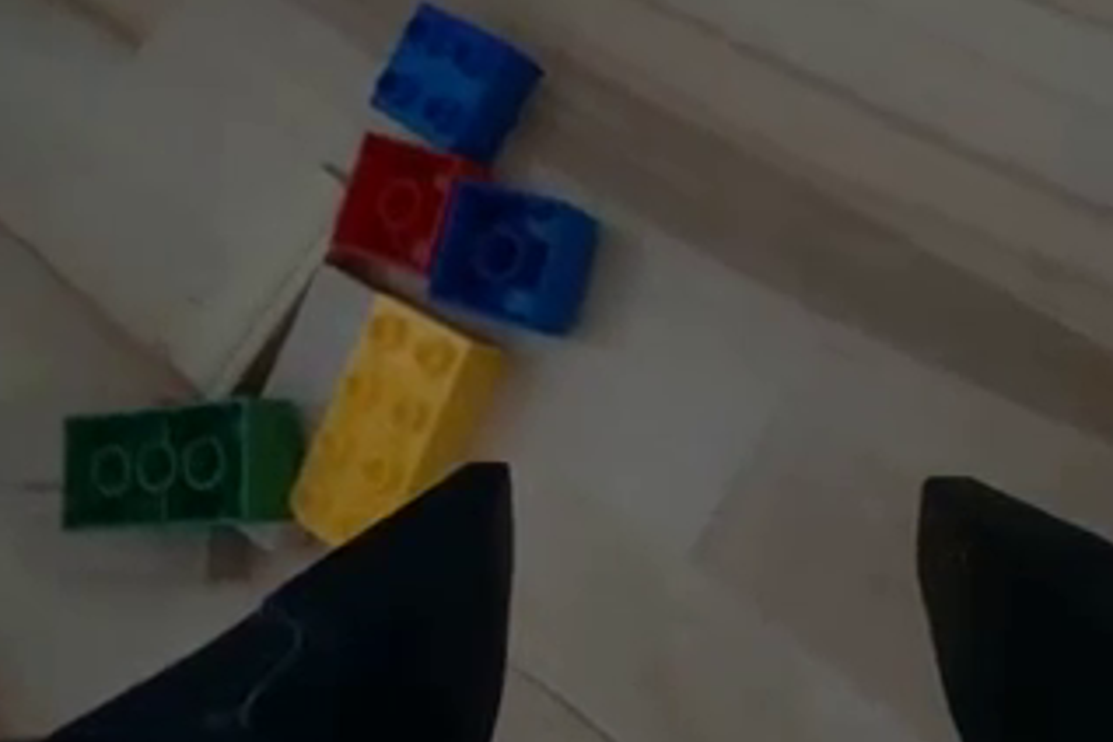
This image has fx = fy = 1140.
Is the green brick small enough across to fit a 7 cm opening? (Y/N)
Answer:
Y.
